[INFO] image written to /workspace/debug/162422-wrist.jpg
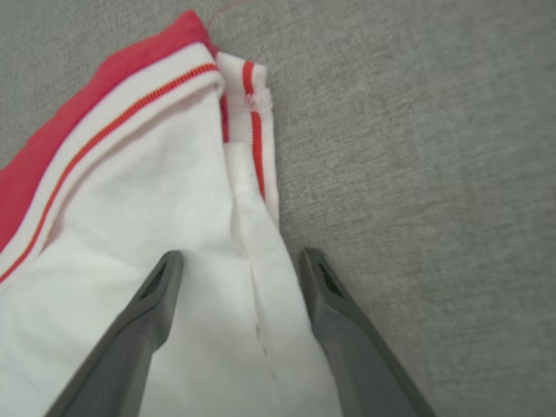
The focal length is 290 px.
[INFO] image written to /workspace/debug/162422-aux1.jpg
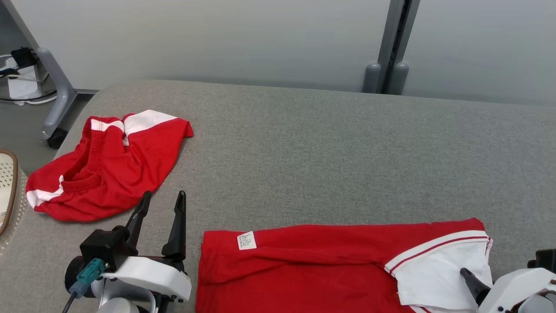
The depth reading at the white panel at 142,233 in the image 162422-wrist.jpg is nine centimetres.
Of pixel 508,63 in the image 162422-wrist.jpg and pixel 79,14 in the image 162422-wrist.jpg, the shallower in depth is pixel 508,63 in the image 162422-wrist.jpg.
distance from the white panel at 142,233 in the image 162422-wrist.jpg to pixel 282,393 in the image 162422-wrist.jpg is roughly seven centimetres
